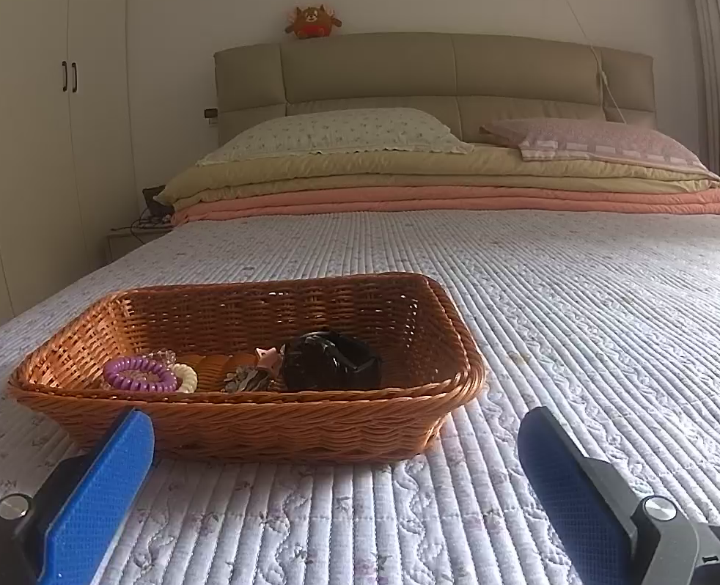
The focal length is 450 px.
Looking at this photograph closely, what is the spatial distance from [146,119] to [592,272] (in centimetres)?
196.4

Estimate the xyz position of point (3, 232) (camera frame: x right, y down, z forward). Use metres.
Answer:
(-1.110, -0.187, 1.081)

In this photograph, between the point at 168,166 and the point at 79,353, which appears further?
the point at 168,166

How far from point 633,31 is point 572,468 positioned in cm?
230.0

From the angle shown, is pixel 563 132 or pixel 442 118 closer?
pixel 563 132

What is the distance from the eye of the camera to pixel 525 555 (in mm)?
175

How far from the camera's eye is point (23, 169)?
1.16 meters

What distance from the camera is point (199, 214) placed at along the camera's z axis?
1.15m

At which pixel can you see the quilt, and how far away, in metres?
(597, 327), 0.408 metres

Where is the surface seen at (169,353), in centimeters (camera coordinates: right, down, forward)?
(-15.7, 5.1, 34.8)

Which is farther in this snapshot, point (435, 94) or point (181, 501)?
point (435, 94)

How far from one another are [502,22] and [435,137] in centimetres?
96.0

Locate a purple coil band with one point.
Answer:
(139, 374)

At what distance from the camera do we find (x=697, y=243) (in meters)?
0.77

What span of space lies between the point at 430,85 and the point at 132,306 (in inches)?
60.23

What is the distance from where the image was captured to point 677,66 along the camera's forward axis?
5.193ft

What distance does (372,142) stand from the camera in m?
1.15

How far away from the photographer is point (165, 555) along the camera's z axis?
178mm

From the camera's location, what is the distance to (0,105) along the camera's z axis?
99.8 centimetres
